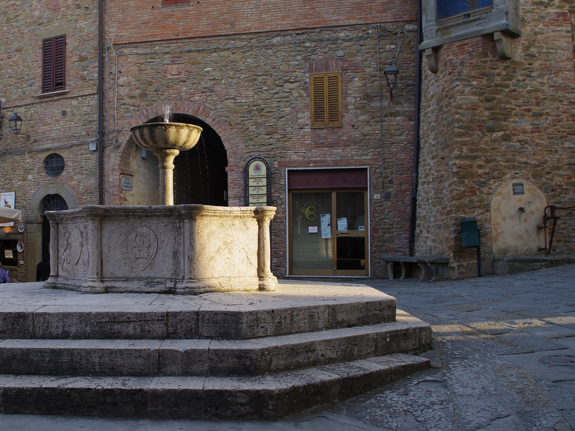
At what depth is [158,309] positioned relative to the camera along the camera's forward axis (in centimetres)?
394

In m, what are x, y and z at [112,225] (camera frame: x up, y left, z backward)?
(-0.10, 1.77, -4.88)

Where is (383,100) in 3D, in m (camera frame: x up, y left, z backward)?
(2.77, -2.30, -12.11)

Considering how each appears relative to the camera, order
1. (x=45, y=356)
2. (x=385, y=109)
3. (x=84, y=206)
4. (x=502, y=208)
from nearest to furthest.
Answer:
(x=45, y=356), (x=84, y=206), (x=502, y=208), (x=385, y=109)

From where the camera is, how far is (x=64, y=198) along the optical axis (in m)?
13.4

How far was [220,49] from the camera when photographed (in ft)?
41.4

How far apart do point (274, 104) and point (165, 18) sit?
12.5 ft

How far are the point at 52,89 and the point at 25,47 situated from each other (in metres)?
1.73

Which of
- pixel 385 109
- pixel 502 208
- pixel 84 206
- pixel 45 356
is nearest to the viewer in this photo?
pixel 45 356

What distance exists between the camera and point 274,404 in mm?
3326

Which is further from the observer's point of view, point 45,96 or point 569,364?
point 45,96

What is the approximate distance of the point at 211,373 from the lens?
3.61 metres

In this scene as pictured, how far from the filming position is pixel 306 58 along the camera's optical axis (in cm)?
1235

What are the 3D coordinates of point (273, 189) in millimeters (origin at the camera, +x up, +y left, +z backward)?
(641, 353, -12287)

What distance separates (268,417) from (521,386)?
73.7 inches

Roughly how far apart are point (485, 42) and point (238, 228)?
763cm

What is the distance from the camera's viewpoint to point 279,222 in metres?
12.3

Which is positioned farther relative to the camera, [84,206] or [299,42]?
[299,42]

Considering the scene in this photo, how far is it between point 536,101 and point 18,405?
10.4 m

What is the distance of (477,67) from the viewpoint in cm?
1020

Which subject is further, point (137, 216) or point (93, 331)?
point (137, 216)

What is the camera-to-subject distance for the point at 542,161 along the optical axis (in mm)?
10185

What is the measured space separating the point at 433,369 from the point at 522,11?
346 inches
